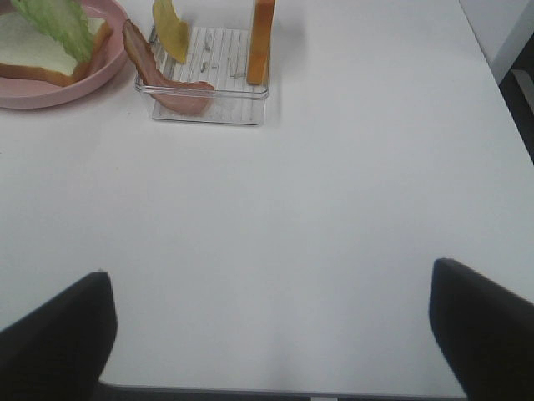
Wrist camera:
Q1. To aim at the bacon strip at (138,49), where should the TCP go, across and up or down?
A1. 11.9 centimetres to the left and 4.9 centimetres up to line up with the bacon strip at (138,49).

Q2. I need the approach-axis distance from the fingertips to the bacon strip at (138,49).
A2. Around 33.2 centimetres to go.

